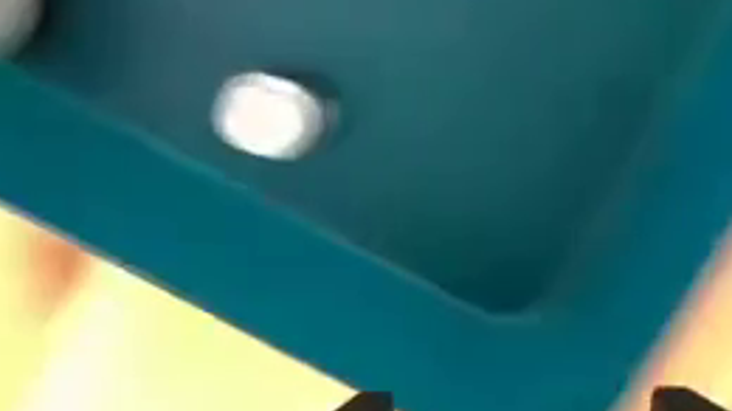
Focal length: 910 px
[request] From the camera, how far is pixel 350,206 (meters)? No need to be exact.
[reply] 0.25
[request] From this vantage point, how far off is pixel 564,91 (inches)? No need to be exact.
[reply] 9
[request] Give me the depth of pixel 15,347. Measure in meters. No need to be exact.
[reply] 0.27
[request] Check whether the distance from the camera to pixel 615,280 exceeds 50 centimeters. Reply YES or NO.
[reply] NO
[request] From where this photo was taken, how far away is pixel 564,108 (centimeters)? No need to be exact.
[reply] 24
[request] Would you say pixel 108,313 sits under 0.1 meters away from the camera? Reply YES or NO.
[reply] NO
